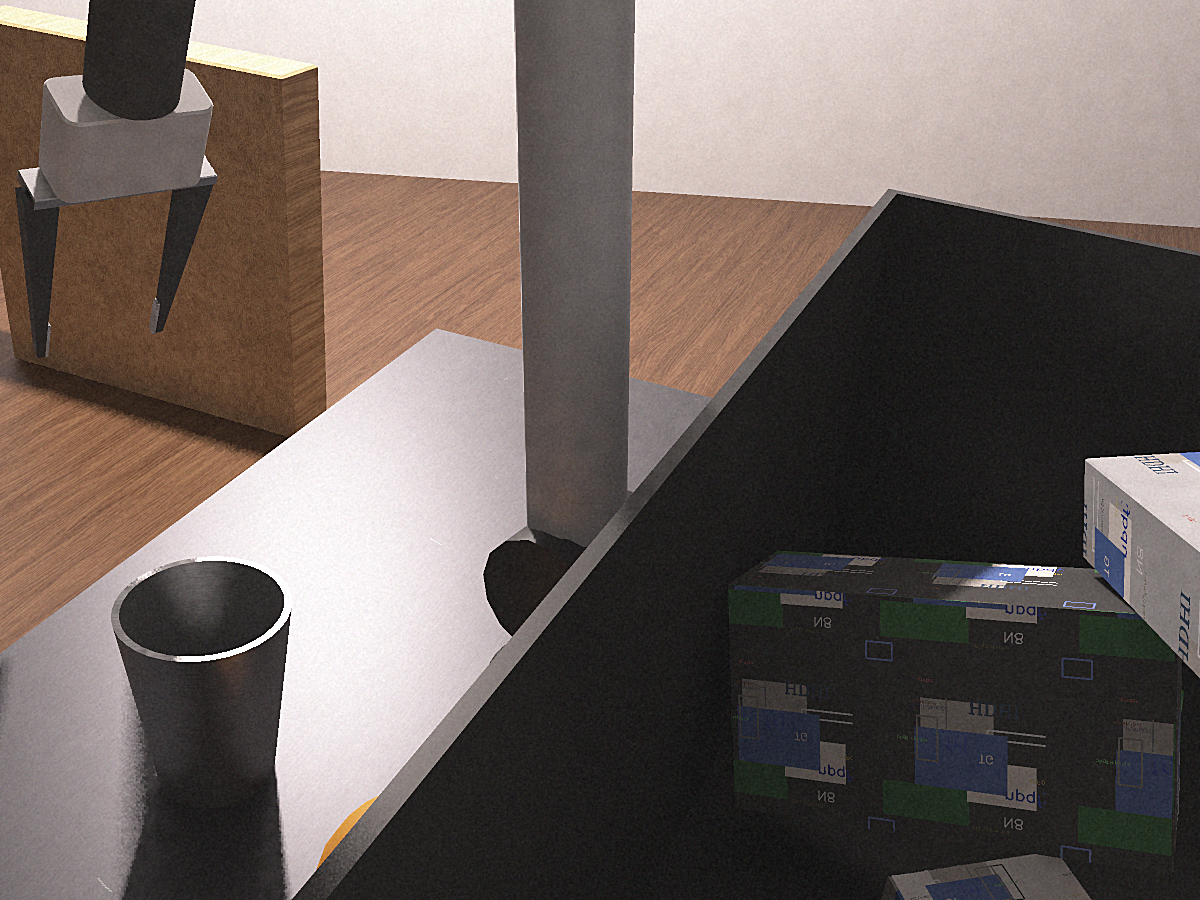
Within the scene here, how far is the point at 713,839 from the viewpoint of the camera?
1.751 ft

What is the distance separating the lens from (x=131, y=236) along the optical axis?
206.5 centimetres

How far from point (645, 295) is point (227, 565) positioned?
2.321 meters

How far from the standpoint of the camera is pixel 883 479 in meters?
0.691

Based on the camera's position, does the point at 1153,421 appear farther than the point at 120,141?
Yes

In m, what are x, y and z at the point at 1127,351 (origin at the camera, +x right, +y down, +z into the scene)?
(0.254, -0.047, 0.609)

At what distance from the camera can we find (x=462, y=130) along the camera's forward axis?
3.338m

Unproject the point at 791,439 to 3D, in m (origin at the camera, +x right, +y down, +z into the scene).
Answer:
(0.081, -0.004, 0.535)

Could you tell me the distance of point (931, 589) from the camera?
46.4cm

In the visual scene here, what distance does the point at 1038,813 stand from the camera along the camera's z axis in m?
0.445

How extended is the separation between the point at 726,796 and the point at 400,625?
0.192 m

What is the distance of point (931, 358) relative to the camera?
0.650 meters

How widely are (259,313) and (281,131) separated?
312 mm

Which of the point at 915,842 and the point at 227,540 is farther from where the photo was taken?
the point at 227,540

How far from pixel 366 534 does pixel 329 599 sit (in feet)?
0.207

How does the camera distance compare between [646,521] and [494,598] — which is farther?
[494,598]

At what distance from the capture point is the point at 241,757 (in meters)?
0.519
